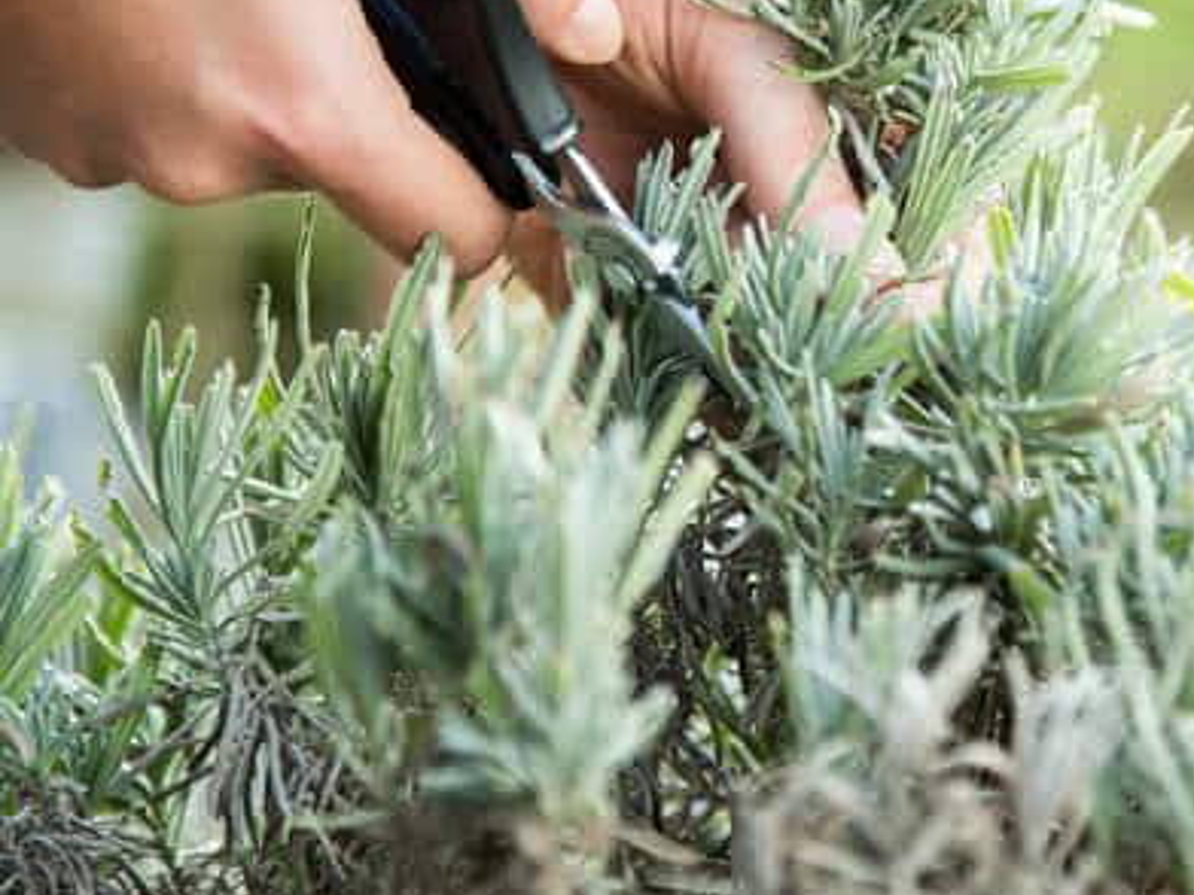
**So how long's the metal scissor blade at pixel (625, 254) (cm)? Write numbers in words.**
six centimetres

